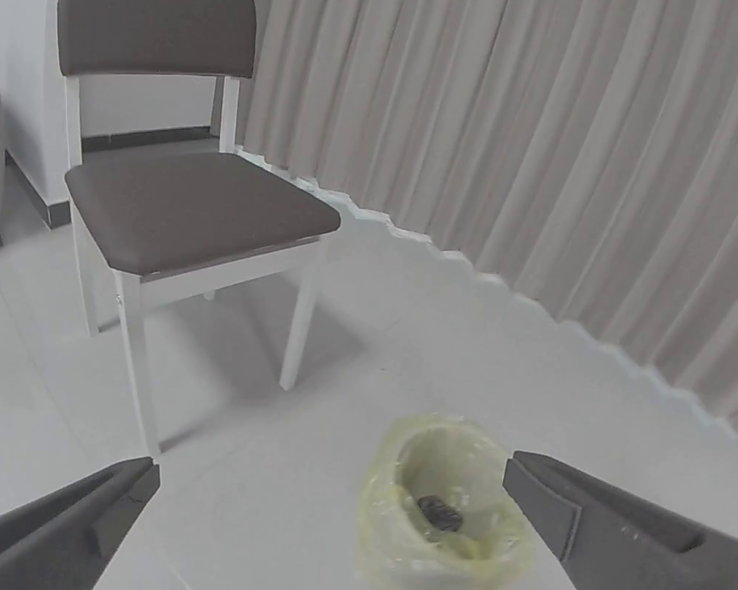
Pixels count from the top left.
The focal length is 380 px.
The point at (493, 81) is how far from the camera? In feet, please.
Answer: 4.4
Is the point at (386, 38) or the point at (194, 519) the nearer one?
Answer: point at (194, 519)
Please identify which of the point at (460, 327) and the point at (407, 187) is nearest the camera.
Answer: point at (460, 327)
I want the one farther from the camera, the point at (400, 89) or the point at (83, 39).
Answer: point at (400, 89)
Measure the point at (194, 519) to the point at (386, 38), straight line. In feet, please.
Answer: 6.0
